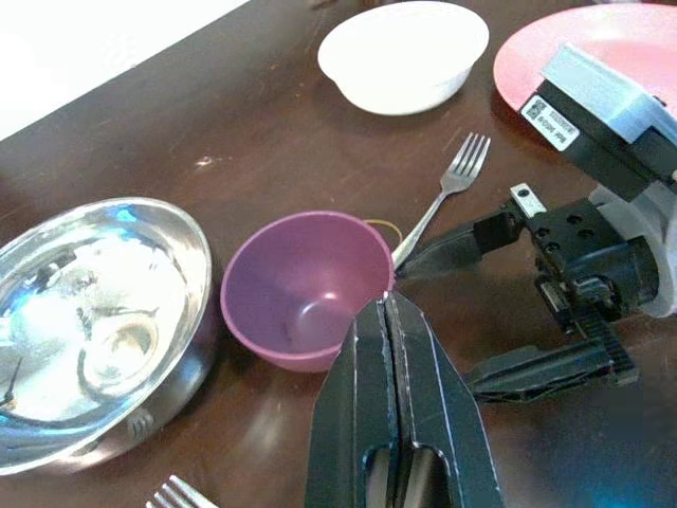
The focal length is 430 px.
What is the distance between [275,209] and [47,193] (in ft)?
0.867

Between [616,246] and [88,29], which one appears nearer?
[616,246]

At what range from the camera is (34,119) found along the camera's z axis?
1.826 feet

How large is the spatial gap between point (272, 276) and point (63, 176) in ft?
1.074

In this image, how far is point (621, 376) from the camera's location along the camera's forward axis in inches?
7.07

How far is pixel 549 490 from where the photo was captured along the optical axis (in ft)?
0.707

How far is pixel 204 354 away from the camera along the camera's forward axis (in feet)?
0.794

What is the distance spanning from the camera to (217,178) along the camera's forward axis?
0.410 m

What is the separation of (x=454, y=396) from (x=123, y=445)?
200mm

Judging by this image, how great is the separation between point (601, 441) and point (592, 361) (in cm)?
7.6

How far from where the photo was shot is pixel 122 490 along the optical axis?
0.246m

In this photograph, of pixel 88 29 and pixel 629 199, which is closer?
pixel 629 199

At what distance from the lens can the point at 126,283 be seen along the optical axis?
0.290 m

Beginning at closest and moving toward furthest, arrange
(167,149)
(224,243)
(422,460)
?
(422,460), (224,243), (167,149)

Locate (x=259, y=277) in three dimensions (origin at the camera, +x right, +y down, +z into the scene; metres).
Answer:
(-0.052, 0.016, 0.272)

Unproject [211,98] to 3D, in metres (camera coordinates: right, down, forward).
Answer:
(-0.155, -0.183, 0.503)

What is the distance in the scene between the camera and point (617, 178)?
157mm

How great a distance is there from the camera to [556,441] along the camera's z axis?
0.227 m

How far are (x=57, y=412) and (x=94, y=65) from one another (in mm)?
516

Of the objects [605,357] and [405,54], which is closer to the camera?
[605,357]

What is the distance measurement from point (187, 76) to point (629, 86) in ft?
1.744

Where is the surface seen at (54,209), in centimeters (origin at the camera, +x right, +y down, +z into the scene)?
(-29.0, -4.4, 42.5)

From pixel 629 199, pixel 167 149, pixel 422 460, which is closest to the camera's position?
pixel 422 460
